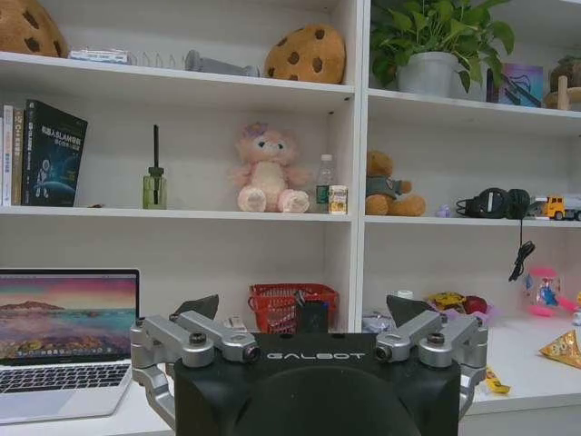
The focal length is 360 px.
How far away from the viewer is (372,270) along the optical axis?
4.062 feet

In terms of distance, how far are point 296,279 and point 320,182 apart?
33.7 centimetres

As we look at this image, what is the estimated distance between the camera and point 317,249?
47.03 inches

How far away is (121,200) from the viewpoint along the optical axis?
1070mm

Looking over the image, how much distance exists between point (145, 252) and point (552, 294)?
1.39 metres

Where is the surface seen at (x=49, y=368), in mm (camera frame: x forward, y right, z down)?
(728, -490, 304)

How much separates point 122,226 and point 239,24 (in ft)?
2.38

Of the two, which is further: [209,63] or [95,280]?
[209,63]

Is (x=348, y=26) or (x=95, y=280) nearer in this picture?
(x=95, y=280)

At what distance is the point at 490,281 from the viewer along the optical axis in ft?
4.37

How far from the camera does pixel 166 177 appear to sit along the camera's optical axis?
1.10 metres

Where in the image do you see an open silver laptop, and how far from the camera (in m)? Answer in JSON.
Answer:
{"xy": [64, 319], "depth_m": 0.752}

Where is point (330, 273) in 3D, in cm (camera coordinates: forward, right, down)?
(112.2, 13.9, 16.7)

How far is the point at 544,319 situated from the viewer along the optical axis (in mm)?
1228

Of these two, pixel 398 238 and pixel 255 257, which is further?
pixel 398 238

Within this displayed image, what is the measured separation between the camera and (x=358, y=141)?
3.157 feet

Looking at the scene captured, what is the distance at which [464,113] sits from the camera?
43.21 inches

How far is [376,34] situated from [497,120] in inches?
19.37
